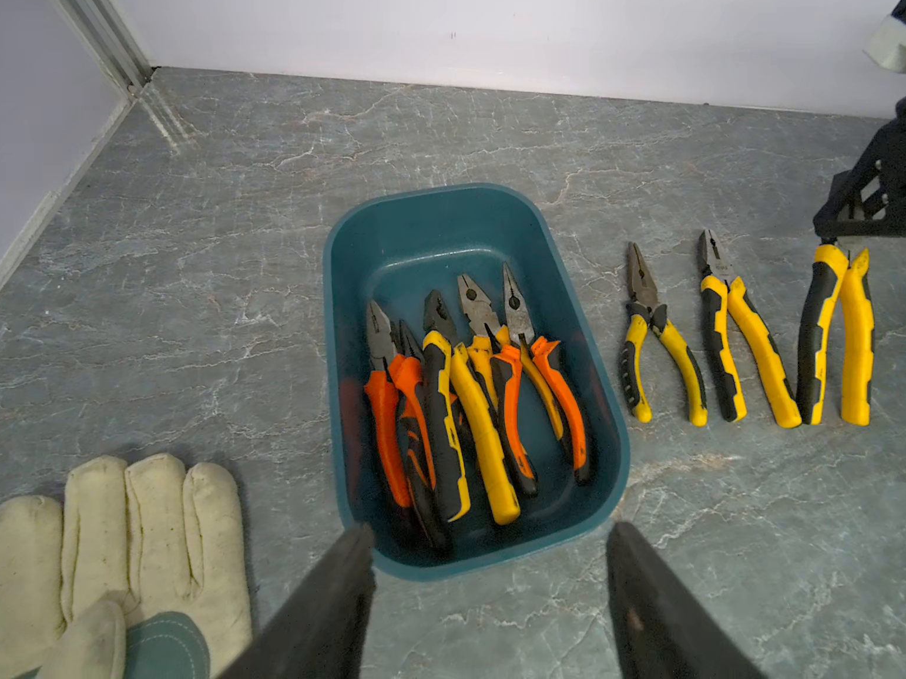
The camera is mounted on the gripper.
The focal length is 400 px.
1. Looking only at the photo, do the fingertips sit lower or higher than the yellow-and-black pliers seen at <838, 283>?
Lower.
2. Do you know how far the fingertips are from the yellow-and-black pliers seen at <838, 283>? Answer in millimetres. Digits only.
327
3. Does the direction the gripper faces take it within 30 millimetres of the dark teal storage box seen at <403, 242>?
No.
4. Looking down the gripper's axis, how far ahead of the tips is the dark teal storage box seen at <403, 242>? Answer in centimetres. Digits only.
26.9
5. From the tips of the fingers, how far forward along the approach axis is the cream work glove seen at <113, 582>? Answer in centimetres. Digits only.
7.8
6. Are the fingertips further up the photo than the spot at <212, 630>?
Yes.
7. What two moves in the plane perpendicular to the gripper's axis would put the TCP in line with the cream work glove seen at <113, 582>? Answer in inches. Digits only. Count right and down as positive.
[-8.4, 5.6]
